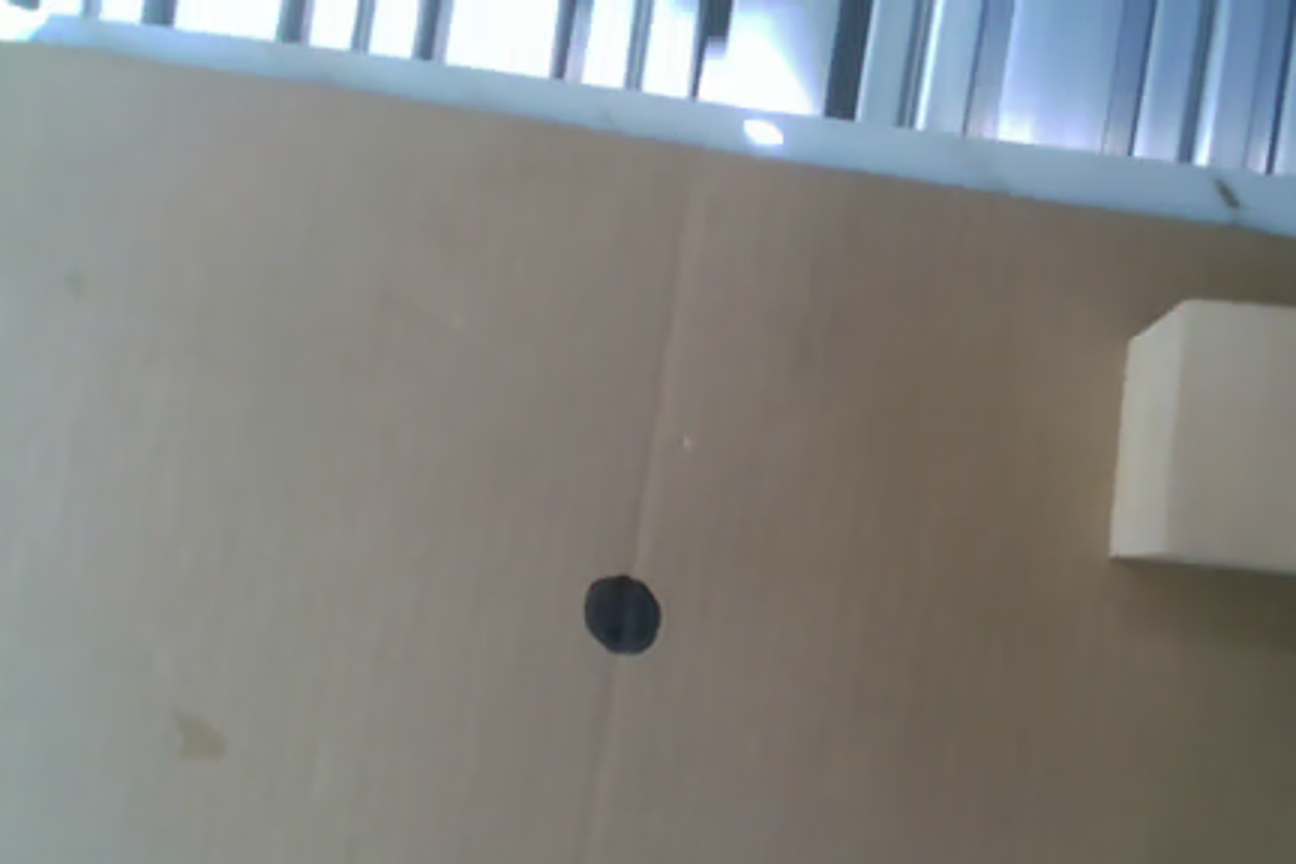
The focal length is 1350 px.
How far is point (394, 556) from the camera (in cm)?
37.8
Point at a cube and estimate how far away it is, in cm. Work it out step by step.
Pixel: (1276, 442)
Opposite edges: (1261, 569), (1286, 306)
Apparent size = √((1286 − 1261)² + (569 − 306)²) = 264 px
Actual size ≈ 6.1 cm
Distance = focal length × actual size ÷ apparent size = 1350 × 6.1 ÷ 264 = 31.2 cm
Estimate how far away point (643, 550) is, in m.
0.377
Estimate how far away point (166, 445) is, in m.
0.380
